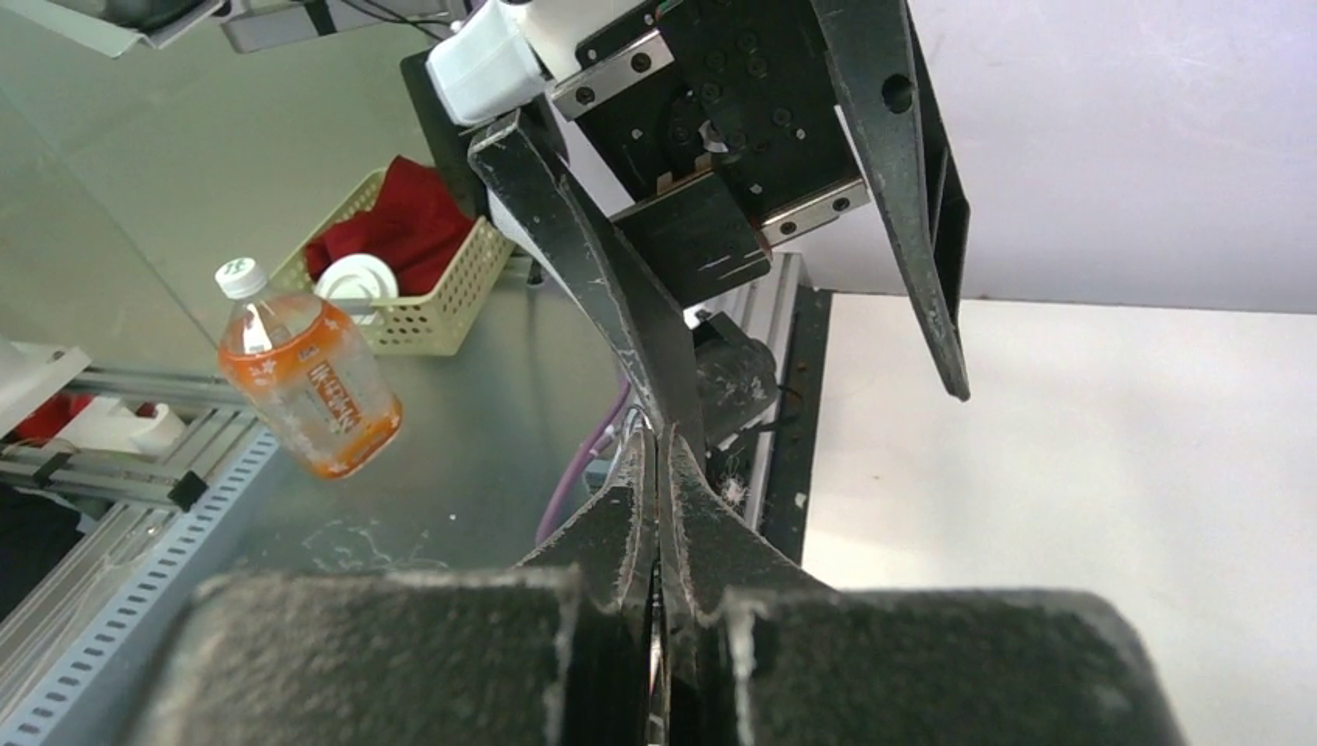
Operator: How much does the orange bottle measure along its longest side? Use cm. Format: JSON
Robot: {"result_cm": 19.7}
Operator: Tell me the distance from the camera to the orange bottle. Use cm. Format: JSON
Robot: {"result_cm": 51.4}
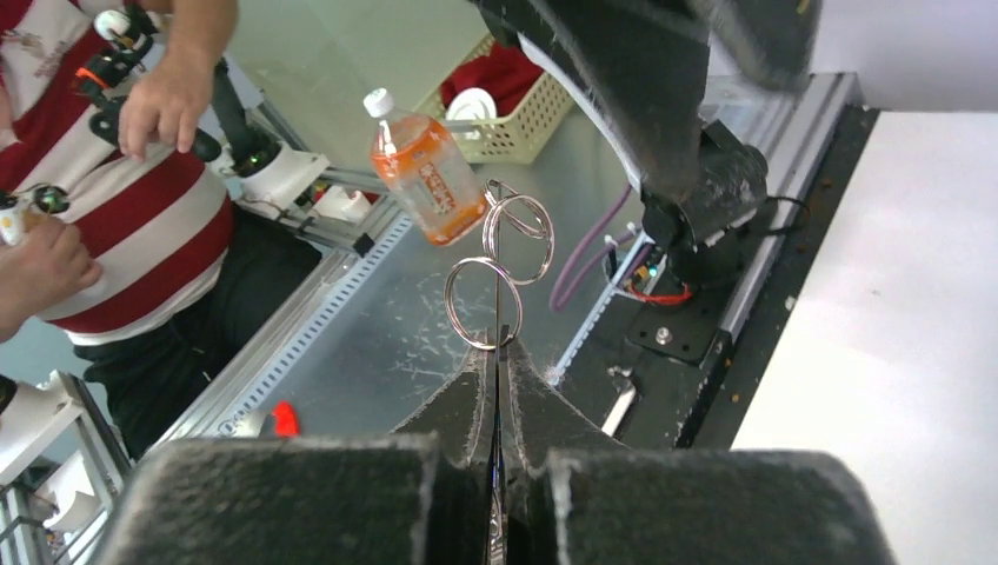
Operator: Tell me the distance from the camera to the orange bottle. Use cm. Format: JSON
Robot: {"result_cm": 58.3}
